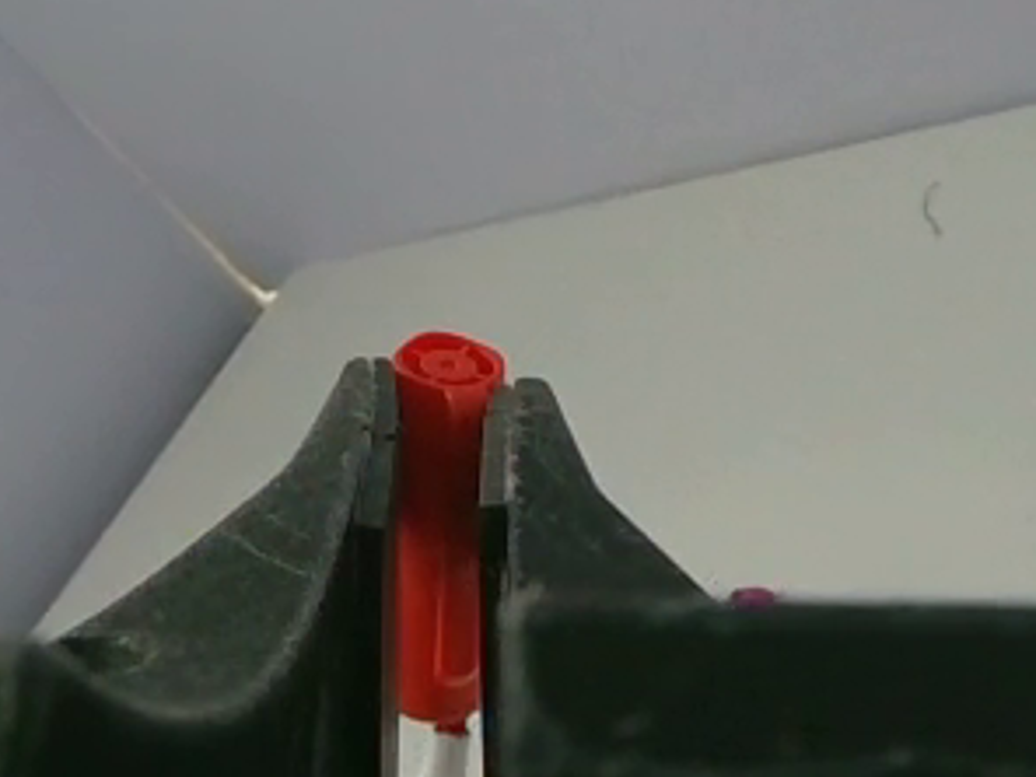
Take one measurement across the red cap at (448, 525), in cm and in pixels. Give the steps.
True span ≈ 4.5 cm
Endpoints: (448, 334), (448, 726)
Span in pixels = 726 − 334 = 392 px
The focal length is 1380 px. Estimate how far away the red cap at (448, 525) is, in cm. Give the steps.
Depth = focal length × true span / span in pixels = 1380 × 4.5 / 392 = 15.8 cm
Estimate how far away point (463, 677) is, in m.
0.154
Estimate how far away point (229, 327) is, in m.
0.959
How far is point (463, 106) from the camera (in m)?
0.735
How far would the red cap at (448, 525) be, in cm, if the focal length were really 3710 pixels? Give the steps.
Depth = focal length × true span / span in pixels = 3710 × 4.5 / 392 = 42.6 cm
